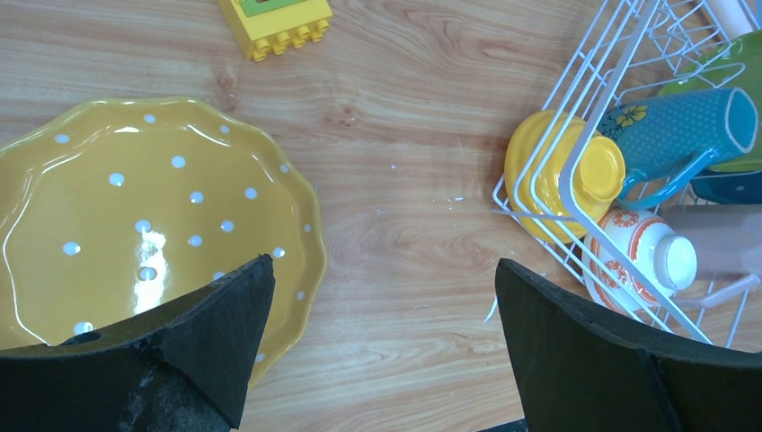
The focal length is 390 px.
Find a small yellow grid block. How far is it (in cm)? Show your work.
Position in the image: (279, 29)
Opposite edges: (233, 30), (324, 30)
Size in pixels = 324 - 233 = 91 px
Actual size ≈ 6.3 cm
Depth = focal length · actual size / size in pixels = 390 · 6.3 / 91 = 27.0 cm
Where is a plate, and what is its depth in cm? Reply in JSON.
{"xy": [155, 193], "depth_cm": 24.3}
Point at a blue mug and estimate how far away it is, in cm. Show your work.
Position in the image: (678, 132)
Opposite edges: (670, 95), (692, 176)
Size in pixels = √((692 - 670)² + (176 - 95)²) = 84 px
Actual size ≈ 7.6 cm
Depth = focal length · actual size / size in pixels = 390 · 7.6 / 84 = 35.3 cm
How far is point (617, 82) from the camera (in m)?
0.277
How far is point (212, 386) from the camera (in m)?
0.096
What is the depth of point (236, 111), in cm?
27.6
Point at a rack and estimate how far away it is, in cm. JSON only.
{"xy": [631, 40], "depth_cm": 29.8}
